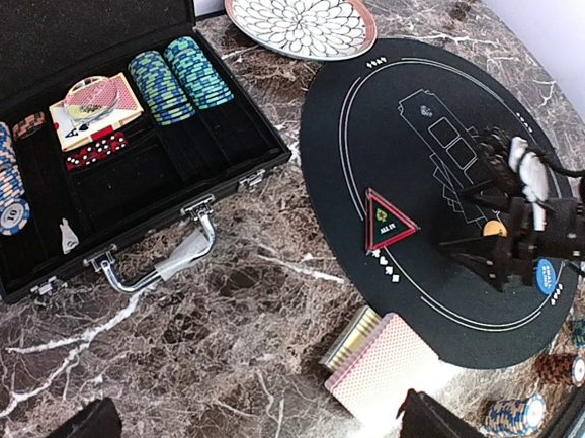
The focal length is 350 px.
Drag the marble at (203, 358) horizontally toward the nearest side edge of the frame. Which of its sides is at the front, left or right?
Left.
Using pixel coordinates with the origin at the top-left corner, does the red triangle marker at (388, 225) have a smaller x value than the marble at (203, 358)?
No.
